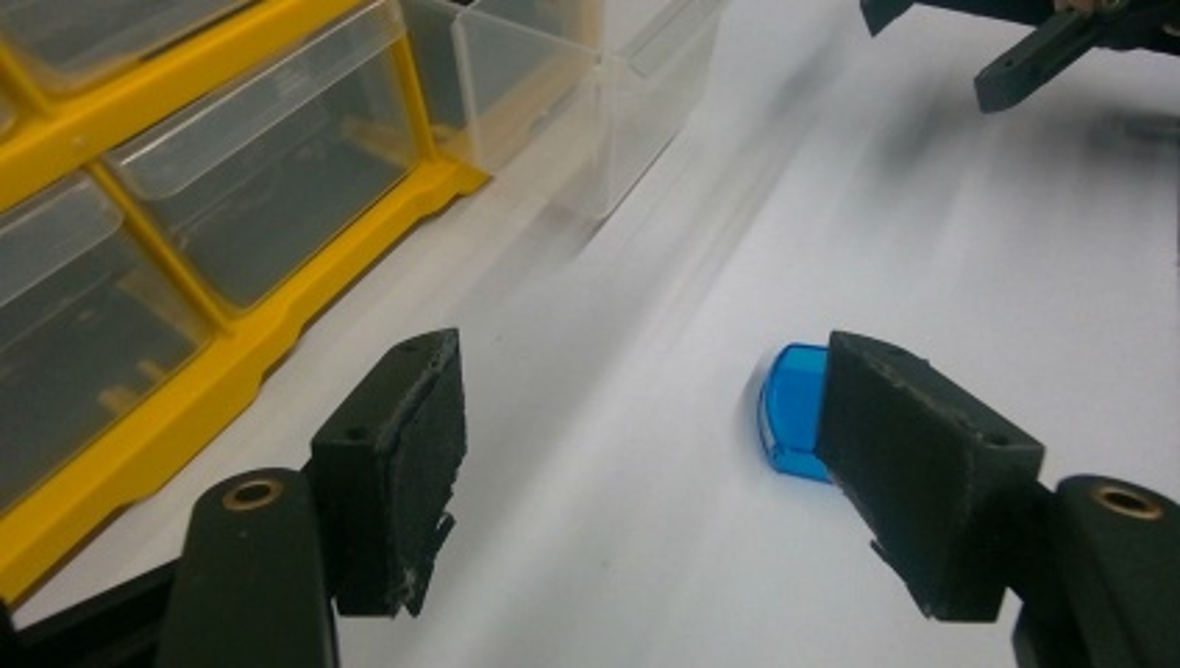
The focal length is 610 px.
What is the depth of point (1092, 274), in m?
0.28
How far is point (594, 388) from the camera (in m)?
0.25
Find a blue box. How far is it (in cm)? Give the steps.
Position in the image: (794, 410)
Edge pixels: (793, 343), (796, 474)
Size in the image = sqrt((796 - 793)**2 + (474 - 343)**2) = 131 px
Real size ~ 5.1 cm
Depth = focal length * real size / size in the image = 610 * 5.1 / 131 = 23.7 cm
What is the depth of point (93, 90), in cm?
16.7
